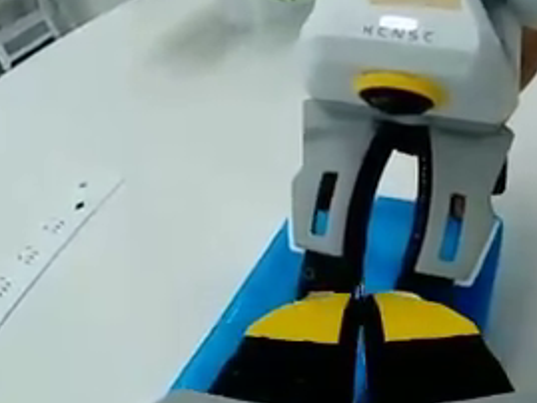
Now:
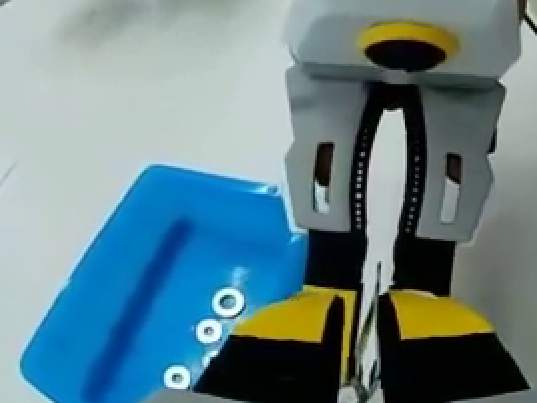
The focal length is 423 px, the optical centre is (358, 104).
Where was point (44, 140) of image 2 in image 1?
[158, 156]
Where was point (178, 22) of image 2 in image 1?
[292, 47]
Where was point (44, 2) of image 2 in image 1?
[137, 22]
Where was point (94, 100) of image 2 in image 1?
[212, 118]
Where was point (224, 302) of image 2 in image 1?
hidden
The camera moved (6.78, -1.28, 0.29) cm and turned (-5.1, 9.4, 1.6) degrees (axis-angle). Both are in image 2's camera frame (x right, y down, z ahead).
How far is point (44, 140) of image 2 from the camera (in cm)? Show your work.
In image 1: (158, 156)
Lens distortion: too large to triangulate
Estimated depth ≈ 35.8 cm
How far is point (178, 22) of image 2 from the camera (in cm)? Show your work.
In image 1: (292, 47)
Lens distortion: too large to triangulate
Estimated depth ≈ 57.5 cm
